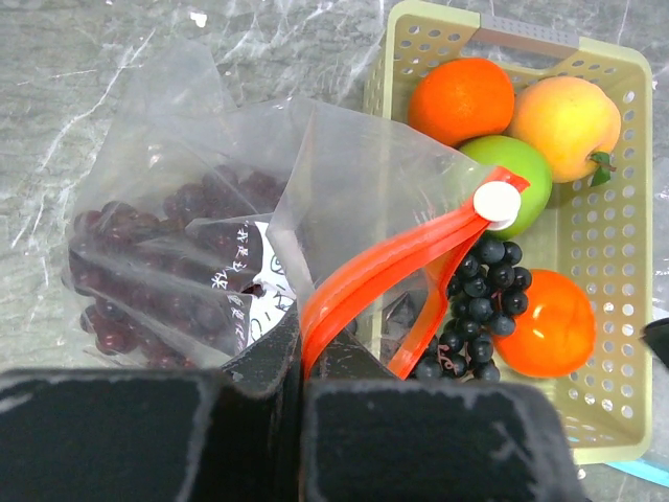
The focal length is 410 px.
Looking at the orange at (461, 104), how wide is it (cm)? -> 7.7
Of the green fruit and the basket, which has the smaller depth? -> green fruit
